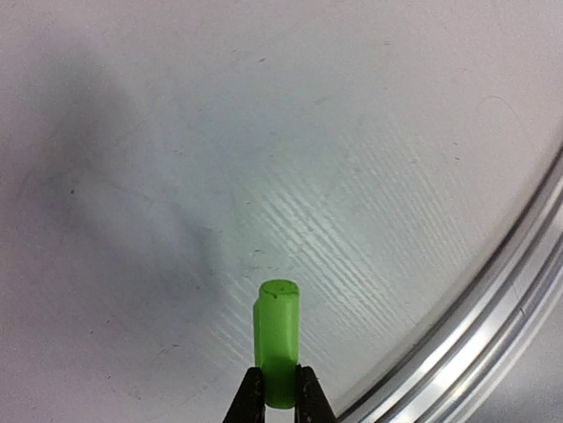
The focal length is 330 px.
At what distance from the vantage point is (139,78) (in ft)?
0.436

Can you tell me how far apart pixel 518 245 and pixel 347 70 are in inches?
6.61

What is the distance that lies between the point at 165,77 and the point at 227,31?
0.124 ft

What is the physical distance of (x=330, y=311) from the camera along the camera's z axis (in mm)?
165

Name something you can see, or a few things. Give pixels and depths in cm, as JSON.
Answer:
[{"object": "green cap", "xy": [276, 333], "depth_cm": 8.3}]

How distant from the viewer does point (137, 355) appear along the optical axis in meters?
0.143

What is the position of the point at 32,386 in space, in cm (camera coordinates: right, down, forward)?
(-14.2, 9.9, 12.9)

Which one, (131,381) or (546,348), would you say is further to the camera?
(546,348)

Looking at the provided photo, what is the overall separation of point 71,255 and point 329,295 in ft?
0.429

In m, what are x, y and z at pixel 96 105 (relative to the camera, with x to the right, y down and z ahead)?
(-0.086, -0.049, 0.129)

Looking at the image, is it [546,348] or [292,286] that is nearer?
[292,286]

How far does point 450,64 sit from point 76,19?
21.6cm

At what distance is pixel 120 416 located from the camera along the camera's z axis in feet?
0.468

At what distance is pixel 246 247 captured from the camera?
0.498 ft

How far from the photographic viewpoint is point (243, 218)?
15.0 centimetres

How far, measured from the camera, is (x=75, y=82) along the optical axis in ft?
0.411

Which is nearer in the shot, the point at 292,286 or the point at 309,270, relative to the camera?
the point at 292,286

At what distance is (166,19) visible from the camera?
133 millimetres
